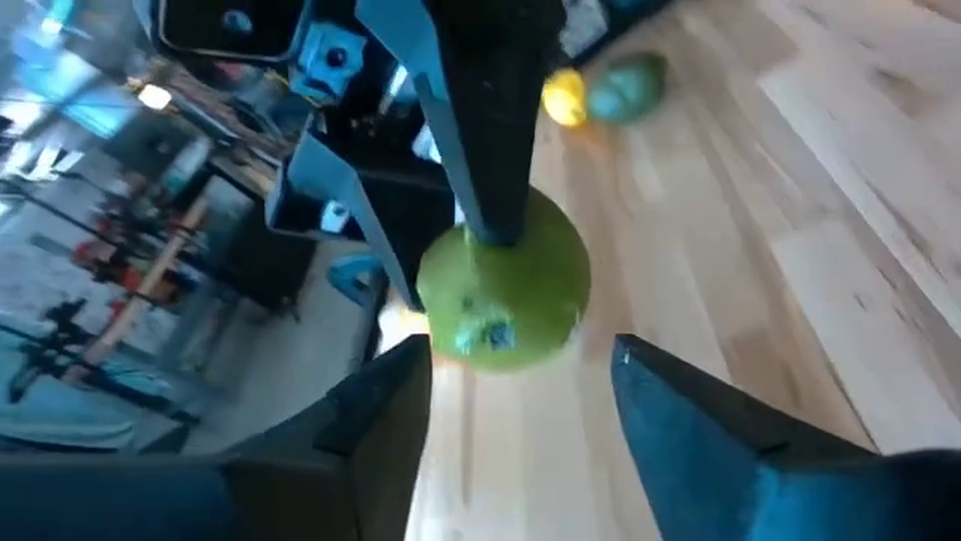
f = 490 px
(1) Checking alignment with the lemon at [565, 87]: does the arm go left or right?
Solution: Right.
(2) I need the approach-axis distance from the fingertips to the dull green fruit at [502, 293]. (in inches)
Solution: Approximately 0.5 inches.
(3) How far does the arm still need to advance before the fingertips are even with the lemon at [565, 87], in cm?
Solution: Approximately 40.0 centimeters.
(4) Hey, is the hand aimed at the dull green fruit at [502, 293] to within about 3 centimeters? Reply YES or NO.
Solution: YES.
